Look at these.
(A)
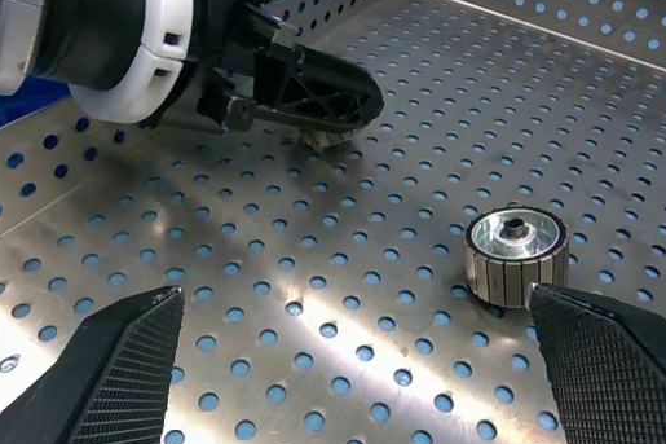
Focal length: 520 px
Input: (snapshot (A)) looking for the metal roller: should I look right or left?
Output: right
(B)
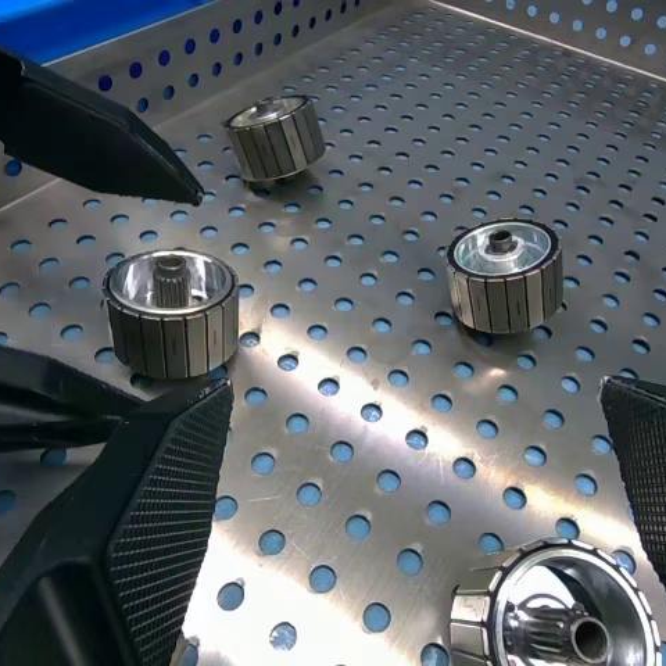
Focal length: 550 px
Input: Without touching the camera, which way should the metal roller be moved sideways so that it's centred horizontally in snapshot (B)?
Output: right
